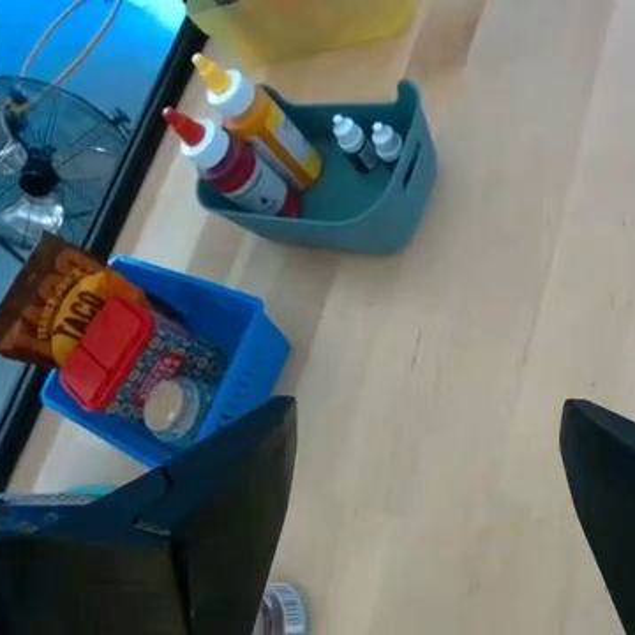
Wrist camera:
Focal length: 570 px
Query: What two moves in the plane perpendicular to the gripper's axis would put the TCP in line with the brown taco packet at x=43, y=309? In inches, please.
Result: Left: 8.3 in and down: 2.1 in
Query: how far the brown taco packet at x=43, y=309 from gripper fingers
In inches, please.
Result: 12.5 in
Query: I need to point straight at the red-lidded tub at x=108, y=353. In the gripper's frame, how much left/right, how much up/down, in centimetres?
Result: Left: 16.7 cm and down: 7.6 cm
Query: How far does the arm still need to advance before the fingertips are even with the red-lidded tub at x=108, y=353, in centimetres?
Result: 21.0 cm
